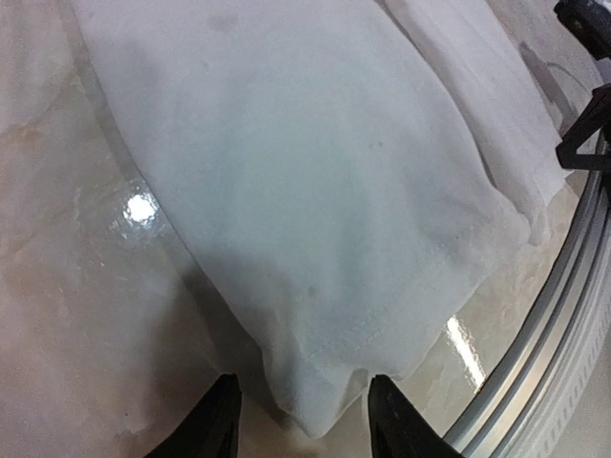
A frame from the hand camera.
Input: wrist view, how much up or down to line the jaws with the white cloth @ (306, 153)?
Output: Up by 2.5 in.
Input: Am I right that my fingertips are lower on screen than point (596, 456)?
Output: No.
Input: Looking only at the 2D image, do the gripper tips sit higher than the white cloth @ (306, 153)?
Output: No.
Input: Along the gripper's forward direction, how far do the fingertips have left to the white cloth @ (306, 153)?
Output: 1.8 in.
